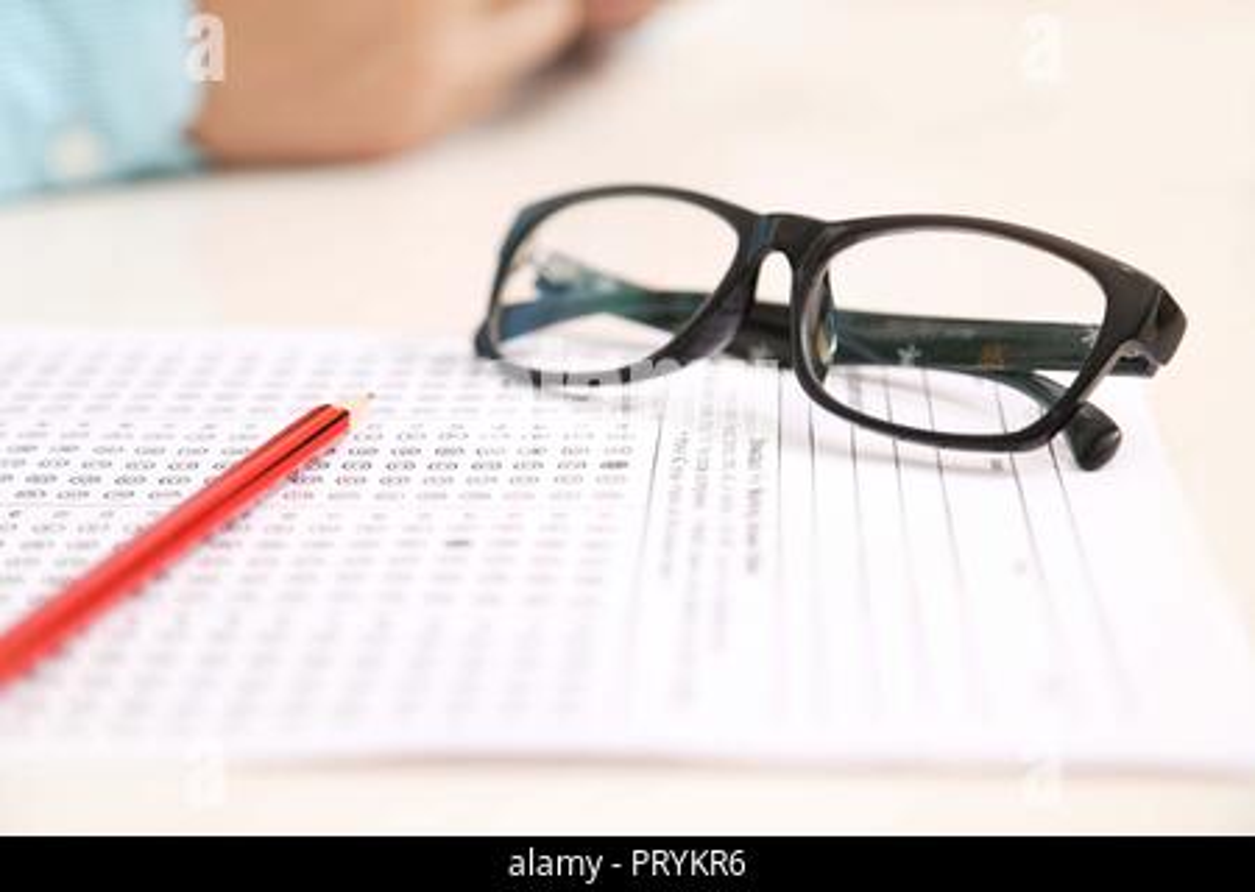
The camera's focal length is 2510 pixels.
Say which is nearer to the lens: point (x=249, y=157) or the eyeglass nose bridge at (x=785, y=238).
eyeglass nose bridge at (x=785, y=238)
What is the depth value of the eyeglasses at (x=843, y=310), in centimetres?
50.0
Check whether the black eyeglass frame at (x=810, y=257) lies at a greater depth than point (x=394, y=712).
Yep
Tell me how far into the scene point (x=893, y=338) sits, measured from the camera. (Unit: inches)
19.4
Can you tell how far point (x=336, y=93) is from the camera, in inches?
25.1
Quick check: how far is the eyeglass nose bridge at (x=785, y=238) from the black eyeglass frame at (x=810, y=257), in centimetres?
0.8
